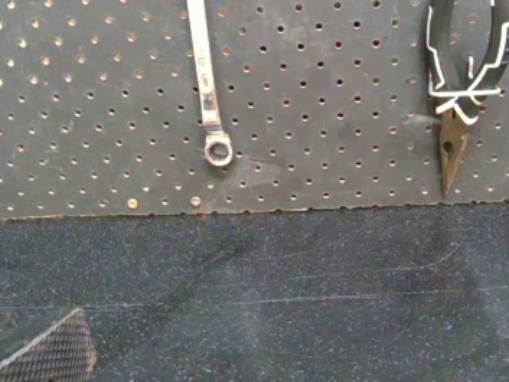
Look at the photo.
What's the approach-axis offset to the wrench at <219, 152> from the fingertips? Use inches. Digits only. 9.8
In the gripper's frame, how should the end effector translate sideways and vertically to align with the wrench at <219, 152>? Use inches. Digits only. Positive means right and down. (-3.2, 3.1)
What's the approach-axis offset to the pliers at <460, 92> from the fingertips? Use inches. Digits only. 8.9
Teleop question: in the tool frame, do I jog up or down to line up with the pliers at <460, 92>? down
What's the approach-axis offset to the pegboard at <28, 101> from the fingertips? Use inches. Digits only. 9.6
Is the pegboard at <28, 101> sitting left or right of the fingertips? left
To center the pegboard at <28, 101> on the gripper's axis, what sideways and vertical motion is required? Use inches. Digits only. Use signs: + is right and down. (-8.7, 1.6)
